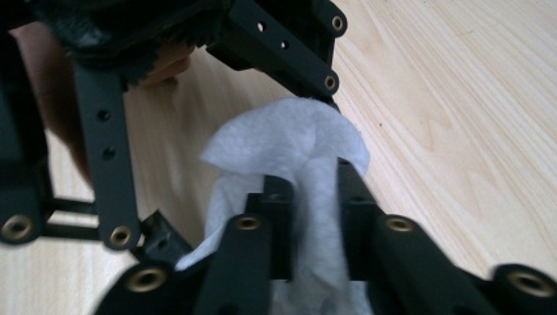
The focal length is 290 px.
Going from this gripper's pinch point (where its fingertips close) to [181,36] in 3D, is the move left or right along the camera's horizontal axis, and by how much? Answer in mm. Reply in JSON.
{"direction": "left", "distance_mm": 39}

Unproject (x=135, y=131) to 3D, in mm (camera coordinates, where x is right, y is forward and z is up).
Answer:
(-72, 145, 13)

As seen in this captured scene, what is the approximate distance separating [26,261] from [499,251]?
0.21 m

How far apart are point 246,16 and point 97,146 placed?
0.185 ft

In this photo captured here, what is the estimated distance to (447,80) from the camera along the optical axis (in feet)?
0.62

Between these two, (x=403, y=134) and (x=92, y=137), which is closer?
(x=92, y=137)

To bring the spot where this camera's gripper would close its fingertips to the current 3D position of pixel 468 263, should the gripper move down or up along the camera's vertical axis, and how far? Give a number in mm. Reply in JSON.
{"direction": "down", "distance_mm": 43}

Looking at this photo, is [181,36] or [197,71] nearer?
[181,36]

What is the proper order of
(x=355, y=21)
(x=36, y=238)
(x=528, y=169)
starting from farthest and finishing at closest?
(x=355, y=21) > (x=528, y=169) > (x=36, y=238)

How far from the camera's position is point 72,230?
0.244 feet

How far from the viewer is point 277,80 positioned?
0.10 meters

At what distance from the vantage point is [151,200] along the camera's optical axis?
12.9 centimetres

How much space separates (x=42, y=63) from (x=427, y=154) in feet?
0.55

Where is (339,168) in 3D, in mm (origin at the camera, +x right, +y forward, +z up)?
(19, 90, -4)

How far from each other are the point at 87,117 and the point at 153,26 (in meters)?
0.03

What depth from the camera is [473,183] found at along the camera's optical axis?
15.3 cm

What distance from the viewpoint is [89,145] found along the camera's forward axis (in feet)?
0.24

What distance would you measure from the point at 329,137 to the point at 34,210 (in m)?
0.08

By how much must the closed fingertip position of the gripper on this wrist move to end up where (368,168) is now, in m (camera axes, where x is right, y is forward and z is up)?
(0.039, 0.037, 0.001)

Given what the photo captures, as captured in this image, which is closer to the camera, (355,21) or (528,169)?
(528,169)

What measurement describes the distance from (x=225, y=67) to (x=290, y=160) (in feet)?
0.35

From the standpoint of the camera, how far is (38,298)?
0.11m

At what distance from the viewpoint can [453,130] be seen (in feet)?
0.55

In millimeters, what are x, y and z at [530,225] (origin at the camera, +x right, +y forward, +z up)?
(128, 144, -34)

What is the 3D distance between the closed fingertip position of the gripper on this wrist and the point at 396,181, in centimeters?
6.4

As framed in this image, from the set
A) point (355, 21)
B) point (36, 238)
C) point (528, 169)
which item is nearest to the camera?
point (36, 238)

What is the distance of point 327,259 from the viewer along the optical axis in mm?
72
